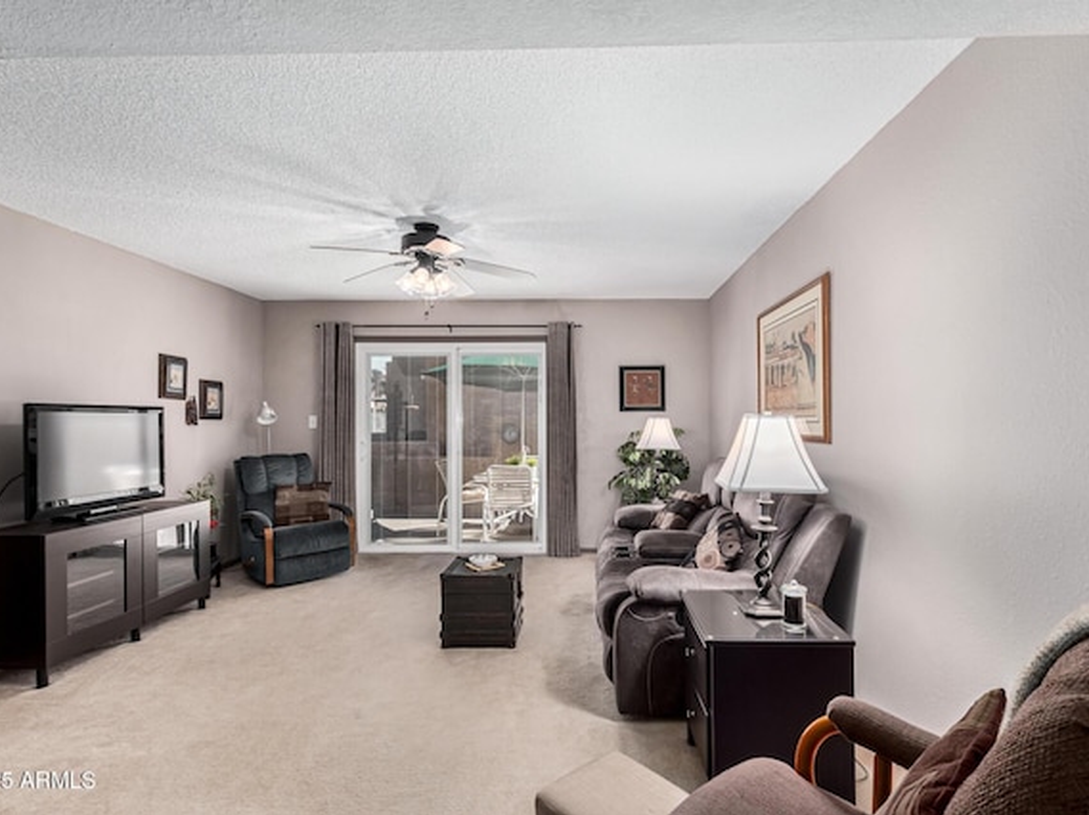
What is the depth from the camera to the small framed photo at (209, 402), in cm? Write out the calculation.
Edge pixels: (211, 379), (211, 420)
True size parallel to the image plane ≈ 36.0 cm
Apparent size = 420 - 379 = 41 px
Focal length ≈ 620 px
Depth = focal length × true size / apparent size = 620 × 36.0 / 41 = 544.4 cm
